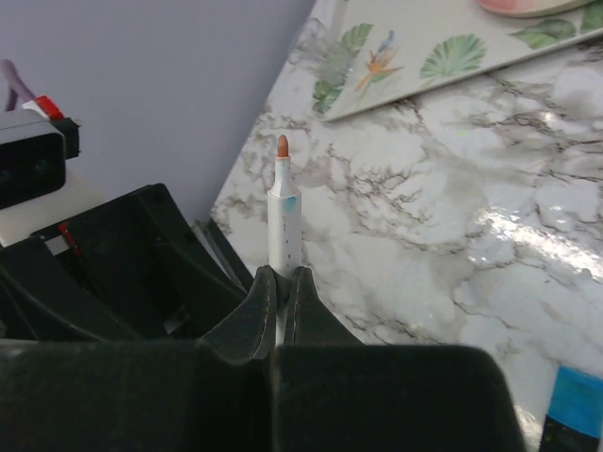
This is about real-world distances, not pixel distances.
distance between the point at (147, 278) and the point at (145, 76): 50 centimeters.
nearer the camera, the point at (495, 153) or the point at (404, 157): The point at (495, 153).
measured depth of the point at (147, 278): 23 centimeters.
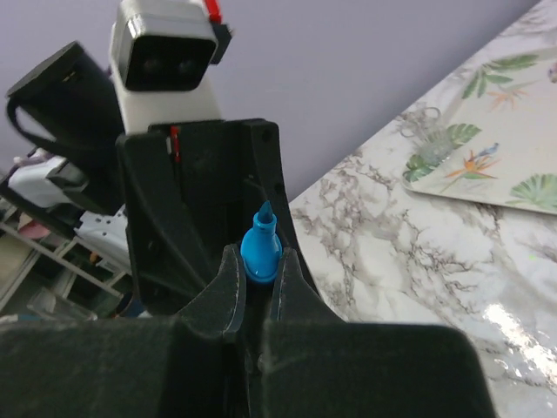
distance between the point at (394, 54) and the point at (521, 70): 23 centimeters.
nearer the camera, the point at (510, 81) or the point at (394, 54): The point at (510, 81).
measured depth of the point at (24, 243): 229 centimeters.
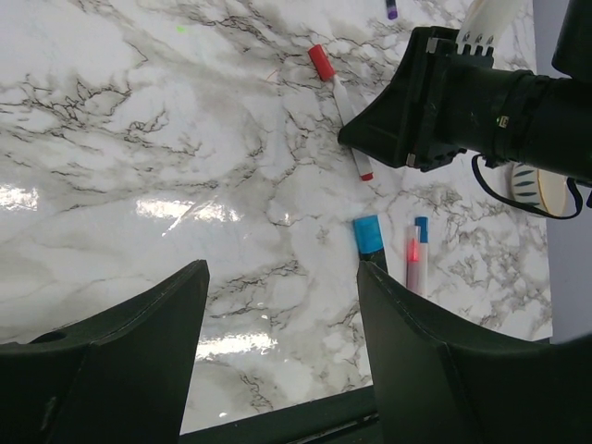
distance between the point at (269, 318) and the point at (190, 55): 21 centimeters.
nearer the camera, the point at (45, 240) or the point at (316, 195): The point at (45, 240).
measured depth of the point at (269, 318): 29 centimeters.
